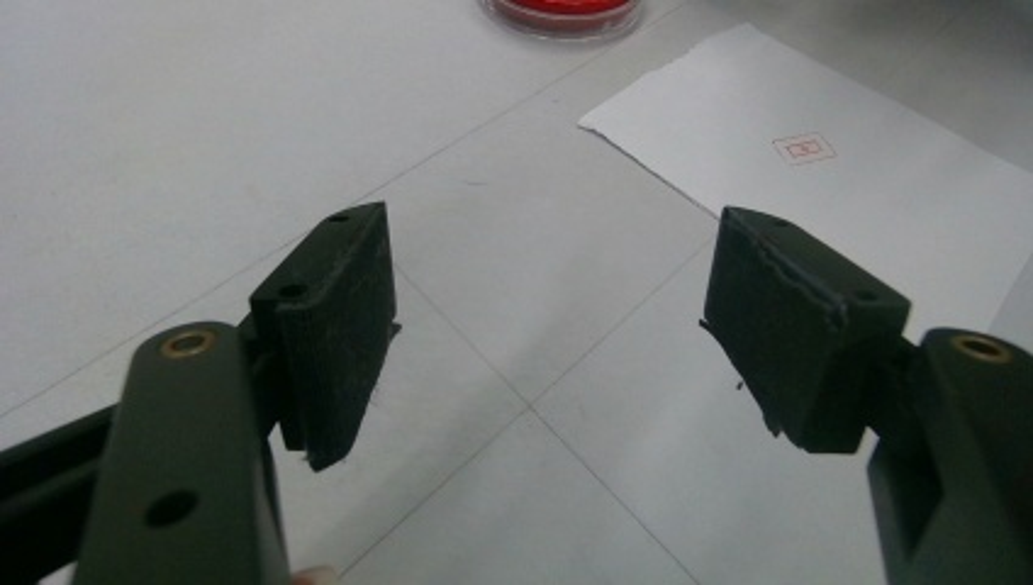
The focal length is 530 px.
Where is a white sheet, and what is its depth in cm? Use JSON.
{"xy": [754, 127], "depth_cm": 20.9}
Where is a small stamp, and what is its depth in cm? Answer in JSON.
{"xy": [805, 149], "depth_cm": 20.4}
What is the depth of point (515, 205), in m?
0.18
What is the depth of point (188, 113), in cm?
20.0
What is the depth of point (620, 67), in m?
0.23
